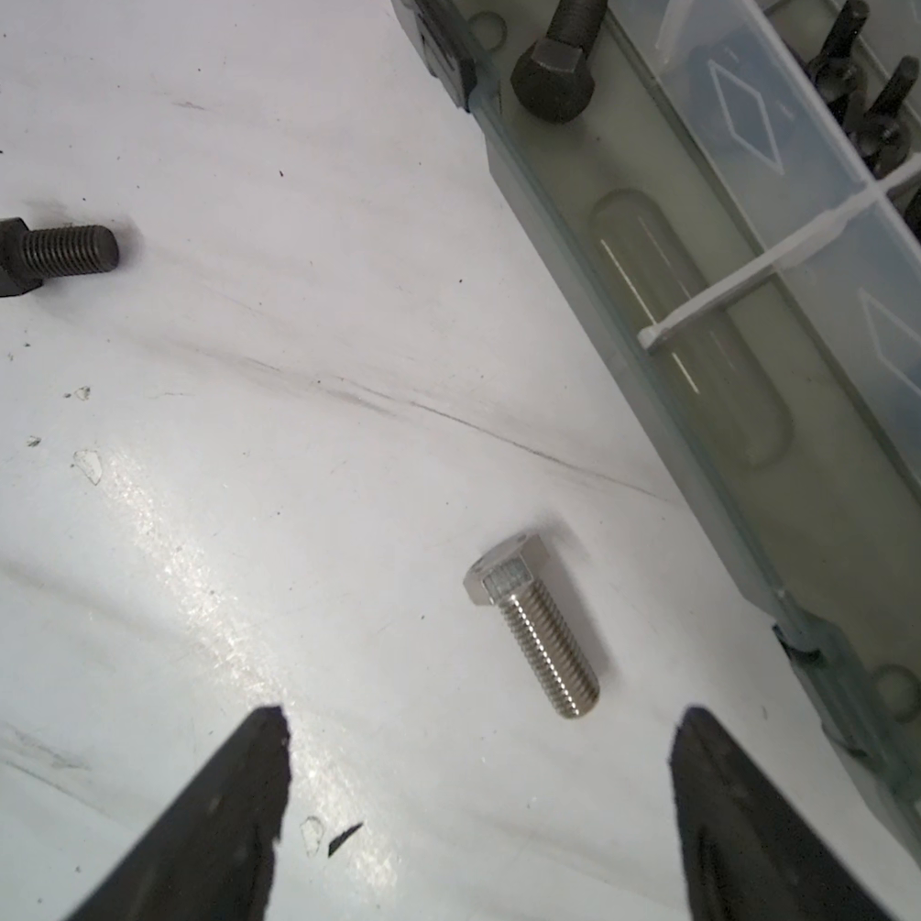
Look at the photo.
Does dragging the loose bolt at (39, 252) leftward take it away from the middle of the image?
yes
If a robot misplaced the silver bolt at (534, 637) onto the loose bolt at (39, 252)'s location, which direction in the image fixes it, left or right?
right
